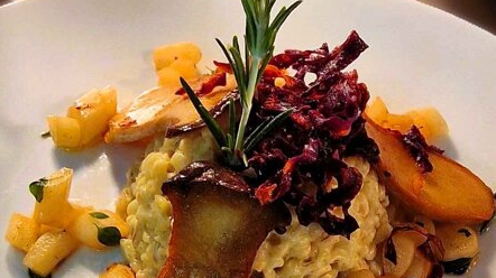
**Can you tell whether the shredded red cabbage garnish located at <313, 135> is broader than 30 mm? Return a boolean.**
True

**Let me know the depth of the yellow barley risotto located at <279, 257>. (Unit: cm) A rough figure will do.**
About 39 cm from the camera.

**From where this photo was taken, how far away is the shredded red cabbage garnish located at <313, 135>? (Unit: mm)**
Somewhere near 378 mm.

